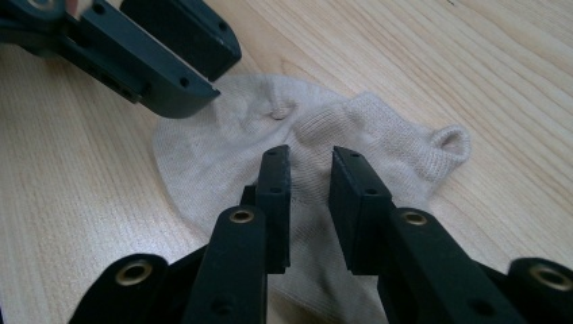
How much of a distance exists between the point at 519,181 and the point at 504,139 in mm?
20

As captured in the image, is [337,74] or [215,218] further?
[337,74]

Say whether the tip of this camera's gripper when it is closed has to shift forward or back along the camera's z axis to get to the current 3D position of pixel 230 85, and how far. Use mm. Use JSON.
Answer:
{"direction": "forward", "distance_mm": 21}

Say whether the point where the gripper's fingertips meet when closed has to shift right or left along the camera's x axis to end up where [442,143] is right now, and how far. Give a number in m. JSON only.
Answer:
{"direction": "right", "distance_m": 0.052}

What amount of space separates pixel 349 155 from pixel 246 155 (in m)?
0.035

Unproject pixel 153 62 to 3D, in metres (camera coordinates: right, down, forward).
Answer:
(-0.039, -0.029, 0.085)

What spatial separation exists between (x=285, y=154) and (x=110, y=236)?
0.073 meters

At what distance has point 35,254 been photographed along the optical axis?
10.5cm

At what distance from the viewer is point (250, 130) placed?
118mm

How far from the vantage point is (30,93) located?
14.0 centimetres

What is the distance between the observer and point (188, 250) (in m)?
0.102

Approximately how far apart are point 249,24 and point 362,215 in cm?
13.3

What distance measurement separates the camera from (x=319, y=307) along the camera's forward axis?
9.5 cm

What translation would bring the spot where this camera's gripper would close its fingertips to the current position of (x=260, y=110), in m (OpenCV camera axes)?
(-0.020, -0.028, 0.009)

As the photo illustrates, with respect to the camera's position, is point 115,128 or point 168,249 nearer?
point 168,249

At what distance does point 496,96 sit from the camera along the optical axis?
137 mm

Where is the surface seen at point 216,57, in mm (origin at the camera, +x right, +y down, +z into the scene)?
(-25, -38, 105)

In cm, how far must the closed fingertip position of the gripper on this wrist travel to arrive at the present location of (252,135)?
2.8

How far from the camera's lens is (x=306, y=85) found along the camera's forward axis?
0.121 m

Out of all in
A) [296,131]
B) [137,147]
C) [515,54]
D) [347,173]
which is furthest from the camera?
[515,54]

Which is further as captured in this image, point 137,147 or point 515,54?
point 515,54

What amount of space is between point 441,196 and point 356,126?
0.046 metres

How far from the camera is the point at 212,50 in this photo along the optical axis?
4.06 inches

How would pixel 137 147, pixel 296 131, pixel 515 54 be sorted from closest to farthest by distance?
pixel 296 131, pixel 137 147, pixel 515 54

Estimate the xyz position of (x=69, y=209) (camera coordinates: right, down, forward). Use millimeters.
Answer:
(-83, 19, 112)

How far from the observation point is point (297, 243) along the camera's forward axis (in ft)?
0.301
